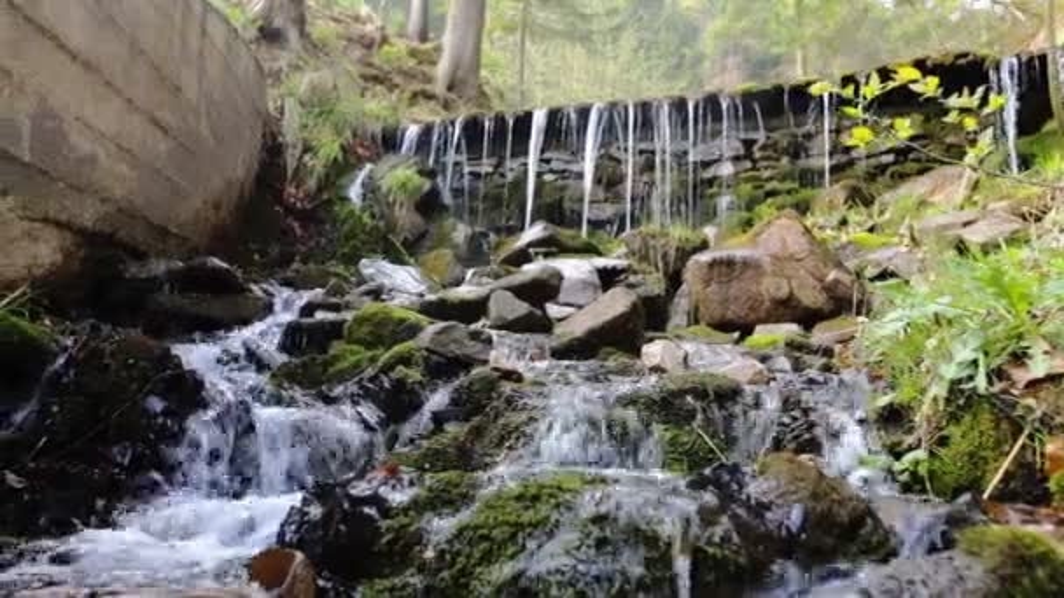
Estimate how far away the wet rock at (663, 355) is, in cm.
485.9
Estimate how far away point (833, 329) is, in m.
5.418
